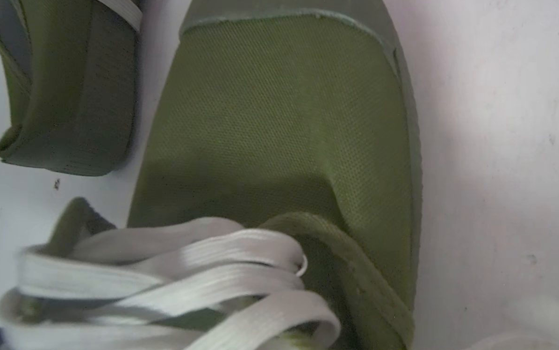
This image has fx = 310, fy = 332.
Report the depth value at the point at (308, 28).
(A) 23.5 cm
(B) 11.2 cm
(B) 11.2 cm
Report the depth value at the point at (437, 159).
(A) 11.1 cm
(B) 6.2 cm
(A) 11.1 cm
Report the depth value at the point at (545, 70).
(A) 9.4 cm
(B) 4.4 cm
(A) 9.4 cm
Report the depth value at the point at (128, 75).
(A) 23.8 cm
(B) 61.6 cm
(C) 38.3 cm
(A) 23.8 cm
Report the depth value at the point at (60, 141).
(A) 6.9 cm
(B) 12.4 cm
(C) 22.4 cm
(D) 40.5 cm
(C) 22.4 cm
